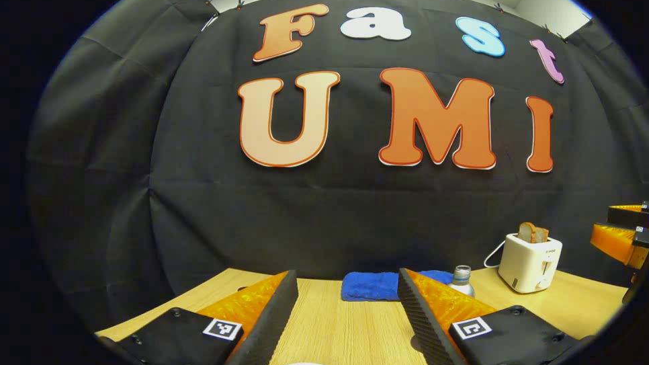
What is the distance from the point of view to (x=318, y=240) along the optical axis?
60.0cm

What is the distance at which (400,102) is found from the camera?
0.509m

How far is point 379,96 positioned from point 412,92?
9.3cm

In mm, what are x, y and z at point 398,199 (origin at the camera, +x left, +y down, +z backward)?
(-196, 53, -542)

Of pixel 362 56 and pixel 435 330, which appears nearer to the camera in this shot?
pixel 435 330

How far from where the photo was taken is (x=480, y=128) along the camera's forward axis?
0.463 m

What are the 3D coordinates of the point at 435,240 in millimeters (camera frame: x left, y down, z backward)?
(-316, 193, -536)

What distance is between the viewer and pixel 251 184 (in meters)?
0.612

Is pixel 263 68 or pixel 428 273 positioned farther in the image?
pixel 263 68

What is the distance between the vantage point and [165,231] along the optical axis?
0.583 metres

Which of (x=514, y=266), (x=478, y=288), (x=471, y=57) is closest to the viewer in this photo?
(x=514, y=266)

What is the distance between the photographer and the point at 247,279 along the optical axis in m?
0.589

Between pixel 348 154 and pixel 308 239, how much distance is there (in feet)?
0.981

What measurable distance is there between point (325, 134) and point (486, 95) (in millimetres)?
504

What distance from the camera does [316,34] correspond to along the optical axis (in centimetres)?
57.7

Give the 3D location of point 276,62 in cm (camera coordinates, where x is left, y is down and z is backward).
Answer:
(16.8, -44.7, -59.7)

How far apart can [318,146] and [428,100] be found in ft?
1.097

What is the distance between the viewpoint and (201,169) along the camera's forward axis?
60.7cm

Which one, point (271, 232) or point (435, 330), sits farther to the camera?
point (271, 232)

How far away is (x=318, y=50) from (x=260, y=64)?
20.1 centimetres

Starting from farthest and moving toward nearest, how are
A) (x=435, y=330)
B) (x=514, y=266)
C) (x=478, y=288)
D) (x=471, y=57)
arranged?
(x=471, y=57), (x=478, y=288), (x=514, y=266), (x=435, y=330)

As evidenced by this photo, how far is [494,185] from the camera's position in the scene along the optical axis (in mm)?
485

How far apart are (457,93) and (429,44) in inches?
9.16
